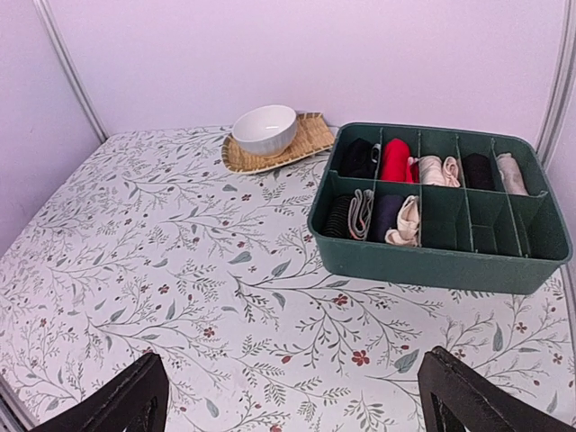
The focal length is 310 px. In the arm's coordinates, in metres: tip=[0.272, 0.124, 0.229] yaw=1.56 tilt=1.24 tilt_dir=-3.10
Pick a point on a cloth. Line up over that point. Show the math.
Cloth: pixel (361, 204)
Spot straight below the gripper: (334, 426)
Error right in the image ≈ 0.059 m
Error up in the image ≈ 0.236 m
Image right, in the arm's axes = (cos(yaw), sin(yaw)) = (cos(1.56), sin(1.56)) = (0.011, 1.000)
Image up, in the arm's axes = (-sin(yaw), cos(yaw)) = (-1.000, 0.011)
Move = error right × image right + error up × image up = 0.059 × (0.011, 1.000) + 0.236 × (-1.000, 0.011) = (-0.235, 0.062) m
Target = tip + move = (0.272, 0.124) + (-0.235, 0.062) = (0.037, 0.186) m
Length of the move = √((-0.235)² + 0.062²) = 0.243 m
Lined up before moving (within 0.02 m)? 0.243 ≥ 0.02, so no
